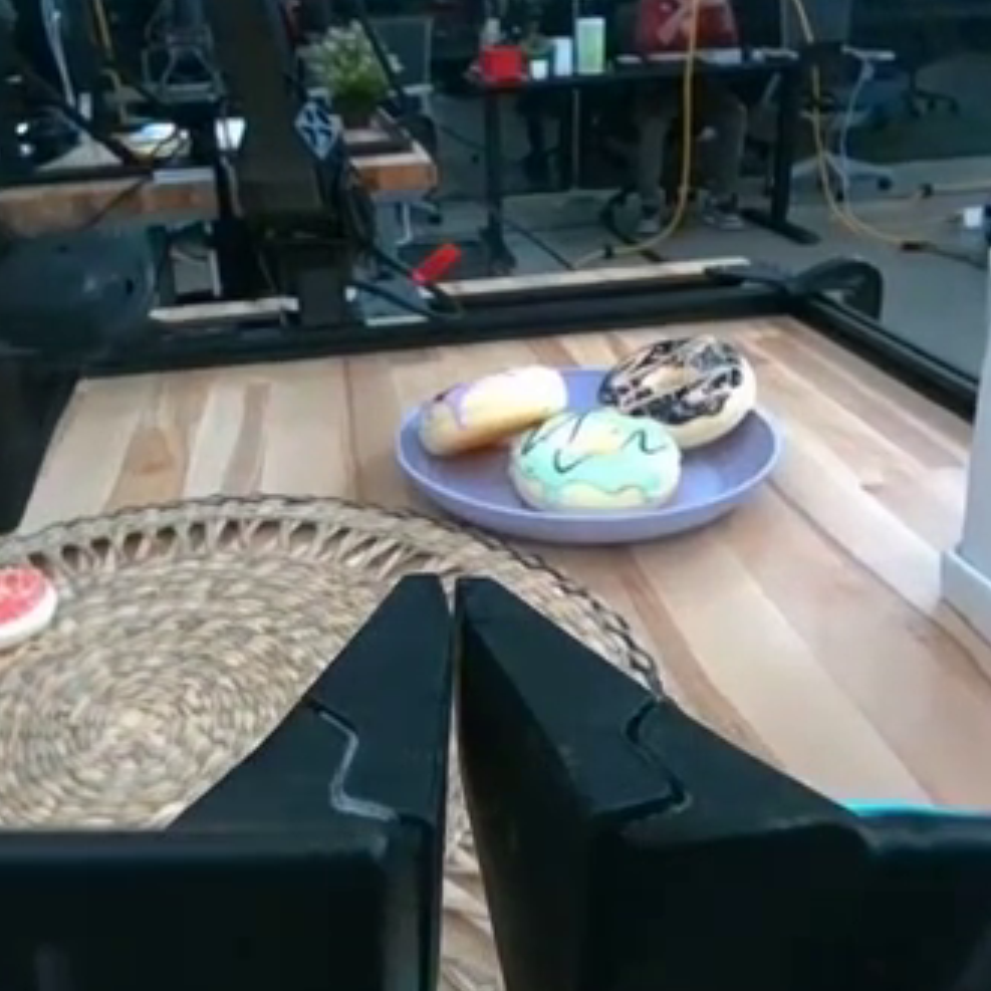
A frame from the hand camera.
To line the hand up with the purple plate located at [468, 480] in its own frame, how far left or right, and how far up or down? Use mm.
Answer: right 37 mm; down 130 mm
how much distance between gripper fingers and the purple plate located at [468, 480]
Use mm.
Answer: 406 mm
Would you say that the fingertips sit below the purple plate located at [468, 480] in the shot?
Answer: yes
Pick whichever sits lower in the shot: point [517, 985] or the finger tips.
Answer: point [517, 985]
